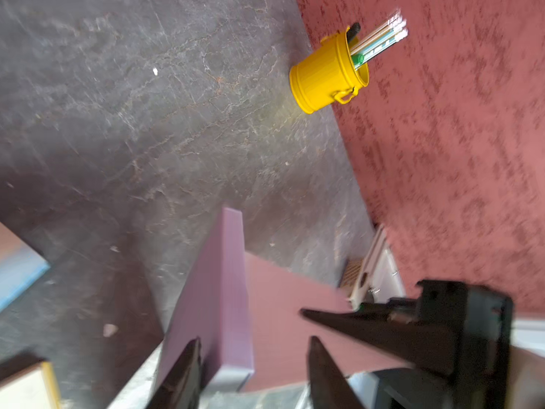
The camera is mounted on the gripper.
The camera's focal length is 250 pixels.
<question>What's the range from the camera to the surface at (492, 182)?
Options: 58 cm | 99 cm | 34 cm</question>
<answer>58 cm</answer>
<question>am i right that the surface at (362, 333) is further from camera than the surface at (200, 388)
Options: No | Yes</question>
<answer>Yes</answer>
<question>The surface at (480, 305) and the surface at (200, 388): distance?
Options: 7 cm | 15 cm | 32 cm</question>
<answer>15 cm</answer>
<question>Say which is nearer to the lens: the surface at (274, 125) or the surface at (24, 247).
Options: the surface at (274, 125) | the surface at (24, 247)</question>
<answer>the surface at (24, 247)</answer>
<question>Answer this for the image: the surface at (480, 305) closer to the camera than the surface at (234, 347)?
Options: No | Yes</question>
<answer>No</answer>
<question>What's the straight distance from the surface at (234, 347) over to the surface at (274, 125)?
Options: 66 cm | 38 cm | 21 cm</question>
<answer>38 cm</answer>
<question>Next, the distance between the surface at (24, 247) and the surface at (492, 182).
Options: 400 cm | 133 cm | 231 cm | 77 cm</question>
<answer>77 cm</answer>
